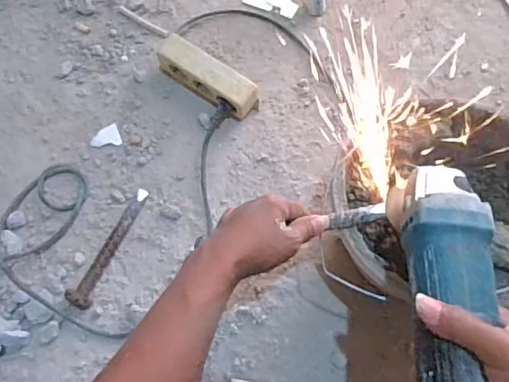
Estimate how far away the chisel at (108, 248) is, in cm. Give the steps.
Edges: (139, 189), (75, 307)
True span: about 17.6 cm
Span in pixels = sqrt((139 - 75)^2 + (307 - 189)^2) = 134 px
Focal length: about 490 px
Depth = focal length * true span / span in pixels = 490 * 17.6 / 134 = 64.4 cm
